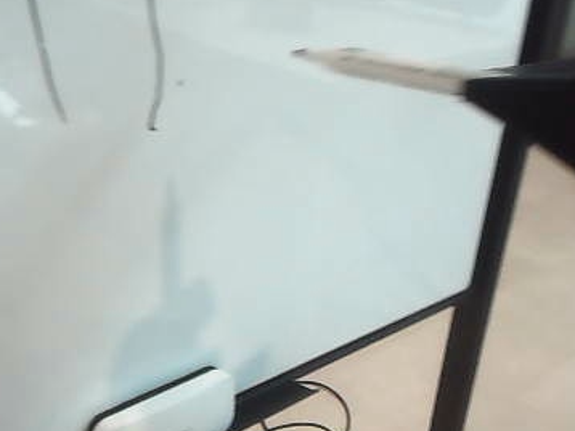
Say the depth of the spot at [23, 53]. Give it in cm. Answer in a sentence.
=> I'd say 42.0 cm.
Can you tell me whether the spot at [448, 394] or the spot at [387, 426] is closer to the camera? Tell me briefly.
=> The spot at [448, 394], I think.
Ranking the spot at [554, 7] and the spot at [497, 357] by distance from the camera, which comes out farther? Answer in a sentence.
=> It would be the spot at [497, 357].
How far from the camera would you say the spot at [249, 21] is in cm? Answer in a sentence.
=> It's roughly 52.0 cm from the lens.
